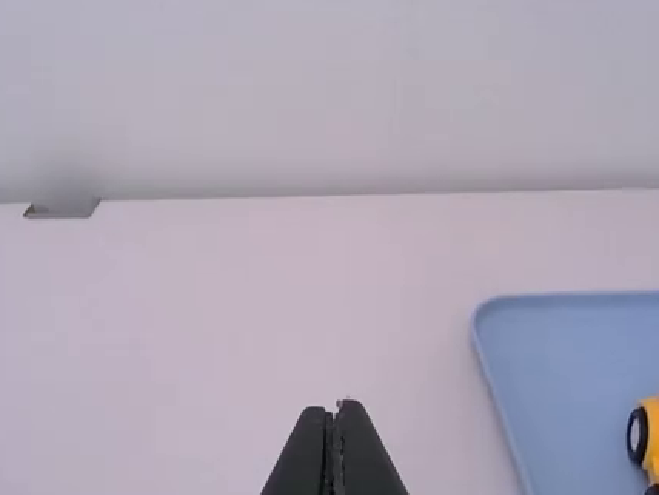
Point [490, 267] sits 48.6 cm from the camera.
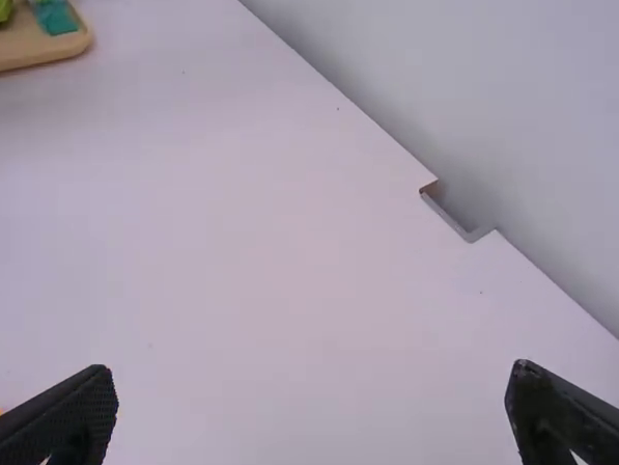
Point [129, 328] sits 25.4 cm from the camera.
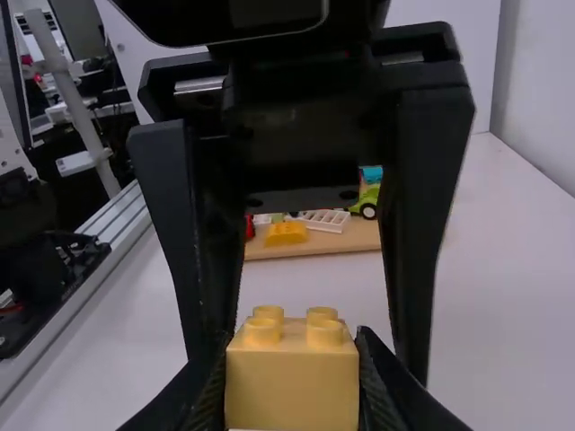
Point [375, 311] sits 38.2 cm from the camera.
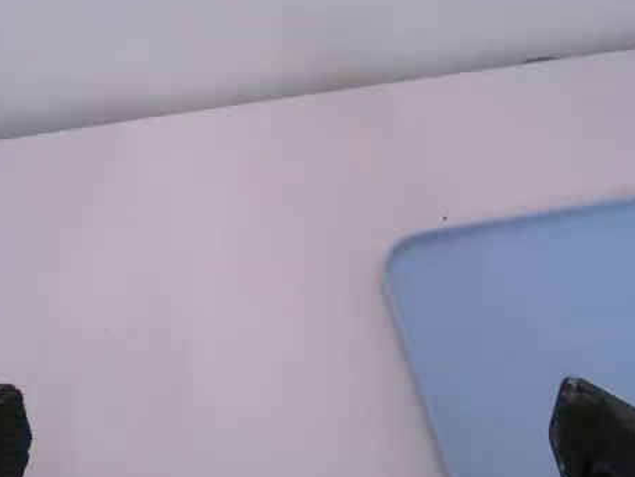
Point [216, 473] sits 30.3 cm from the camera.
